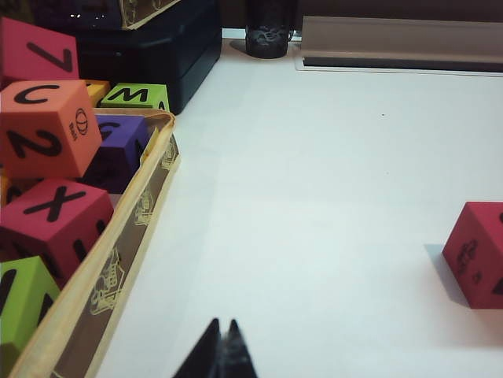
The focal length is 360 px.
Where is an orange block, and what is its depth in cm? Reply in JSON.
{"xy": [49, 130], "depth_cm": 22.7}
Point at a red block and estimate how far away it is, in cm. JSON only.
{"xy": [474, 247], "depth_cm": 23.3}
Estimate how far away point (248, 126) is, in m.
0.43
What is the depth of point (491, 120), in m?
0.45
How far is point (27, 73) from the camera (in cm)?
25.5
